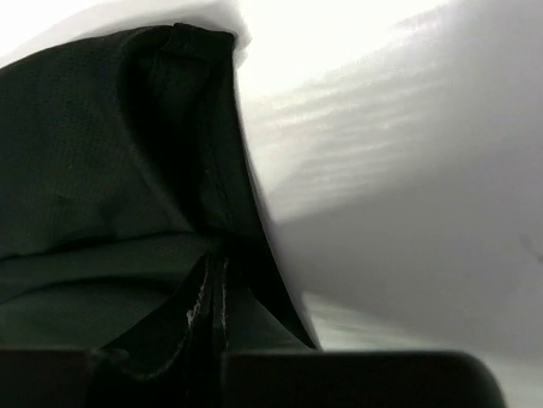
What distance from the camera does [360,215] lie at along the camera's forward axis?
12.0 centimetres

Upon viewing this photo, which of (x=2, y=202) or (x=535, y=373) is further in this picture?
(x=2, y=202)

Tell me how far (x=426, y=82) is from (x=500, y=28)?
16mm

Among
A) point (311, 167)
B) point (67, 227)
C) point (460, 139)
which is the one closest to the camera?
point (460, 139)

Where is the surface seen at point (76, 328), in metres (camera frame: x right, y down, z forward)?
(-0.083, 0.053, 0.196)

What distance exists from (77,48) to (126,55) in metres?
0.023

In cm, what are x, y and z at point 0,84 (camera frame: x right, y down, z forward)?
(-9.6, -4.3, 16.1)

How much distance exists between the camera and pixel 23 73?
0.496ft

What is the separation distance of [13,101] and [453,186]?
0.144 meters

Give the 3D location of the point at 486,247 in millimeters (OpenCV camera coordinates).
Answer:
(47, 10, 108)

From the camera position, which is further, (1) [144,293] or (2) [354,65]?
(1) [144,293]

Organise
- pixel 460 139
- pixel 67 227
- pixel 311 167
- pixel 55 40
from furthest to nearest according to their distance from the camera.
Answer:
pixel 67 227 → pixel 55 40 → pixel 311 167 → pixel 460 139

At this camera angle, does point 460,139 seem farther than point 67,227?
No

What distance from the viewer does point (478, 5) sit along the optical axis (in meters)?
0.087

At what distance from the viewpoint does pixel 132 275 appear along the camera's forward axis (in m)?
0.168

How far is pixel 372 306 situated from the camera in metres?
0.132

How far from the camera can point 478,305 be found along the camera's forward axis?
0.116 meters

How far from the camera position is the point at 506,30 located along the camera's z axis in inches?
3.40

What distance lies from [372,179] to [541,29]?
0.146 feet

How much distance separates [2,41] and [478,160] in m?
0.156

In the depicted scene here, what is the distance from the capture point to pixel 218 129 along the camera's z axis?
0.128 meters

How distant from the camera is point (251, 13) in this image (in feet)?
0.357
